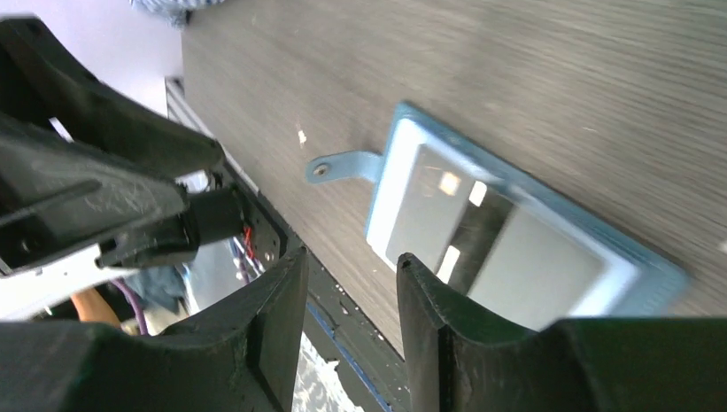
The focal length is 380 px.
[request] Is pixel <210, 177> nearer to the camera than pixel <65, 202>, or the other way round? Reply in plain English.
[reply] Pixel <65, 202> is in front.
[request] Tell me by how much pixel <220, 120> is farther from the camera than pixel <515, 217>. Use centimeters. Reply in plain English.
[reply] Pixel <220, 120> is farther by 29.1 cm.
[request] Please verify whether the lens is less than 30 cm from pixel <126, 171>.
[reply] yes
[request] Report the depth value at pixel <225, 237>. Use centimeters. Reply in plain English.
[reply] That's 43.8 cm.
[request] Find the depth of pixel <213, 52>. Use centimeters. Reply in plain English.
[reply] Roughly 43.9 cm from the viewpoint.
[request] I want to know how far pixel <213, 52> is from pixel <225, 237>. Use centimeters. Reply in plain English.
[reply] It comes to 21.3 cm.
[request] Say how far pixel <210, 177> is from pixel <220, 120>. Use centimeters. Reply in plain English.
[reply] Approximately 8.9 cm.
